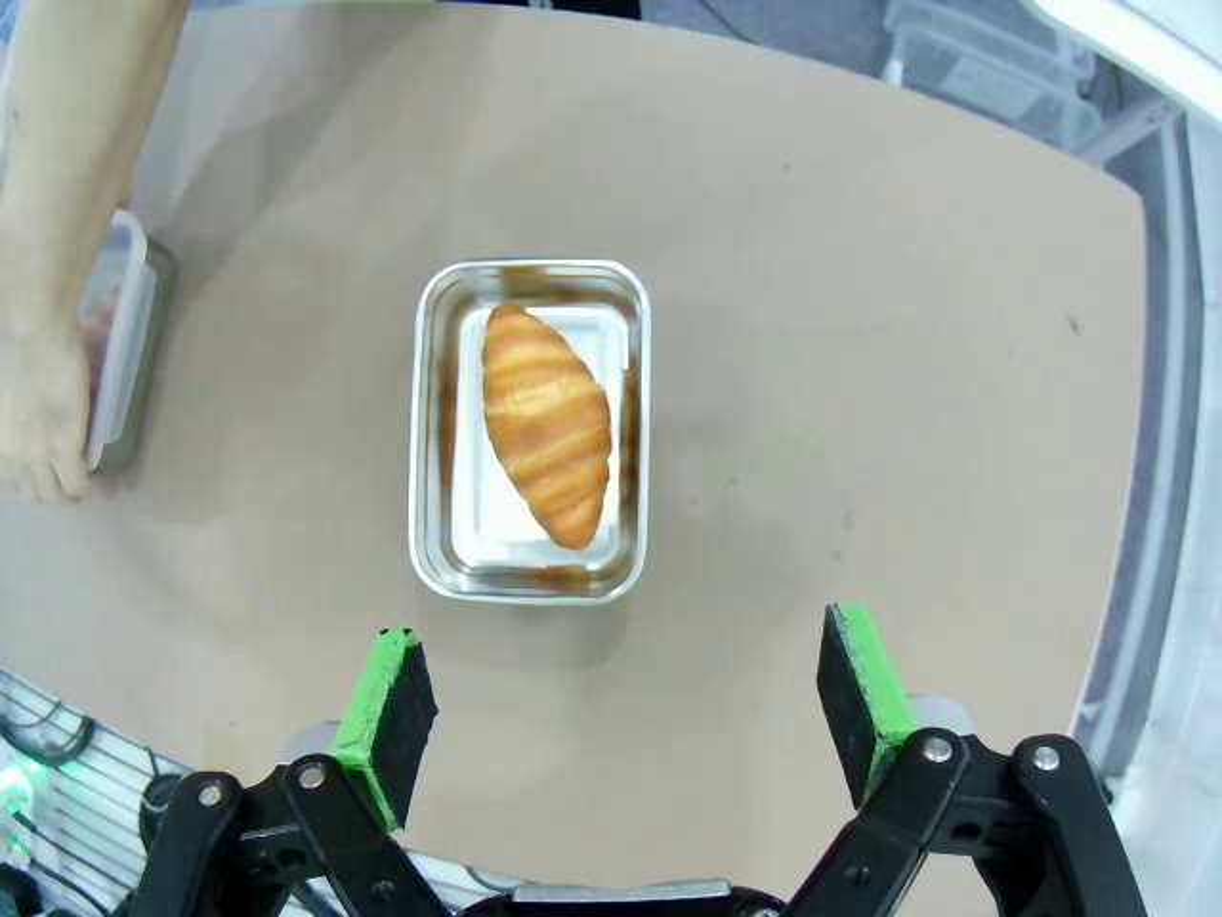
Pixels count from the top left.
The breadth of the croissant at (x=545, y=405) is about 6.7 centimeters.
